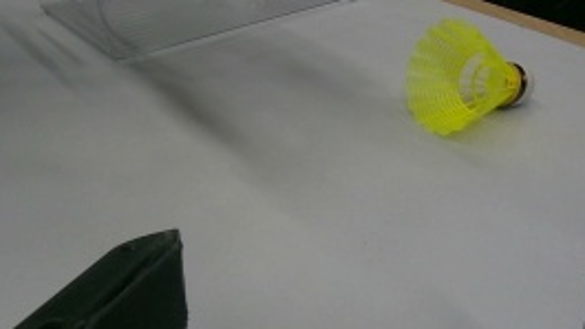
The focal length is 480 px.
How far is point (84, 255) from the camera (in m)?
0.207
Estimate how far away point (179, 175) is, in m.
0.252
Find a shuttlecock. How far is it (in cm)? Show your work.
Pixel: (460, 78)
Endpoints: (418, 122), (491, 42)
Apparent span = sqrt((491 - 418)^2 + (122 - 42)^2) = 108 px
Physical span ≈ 6.0 cm
Distance from the camera = focal length * physical span / apparent span = 480 * 6.0 / 108 = 26.7 cm
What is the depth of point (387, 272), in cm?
20.5
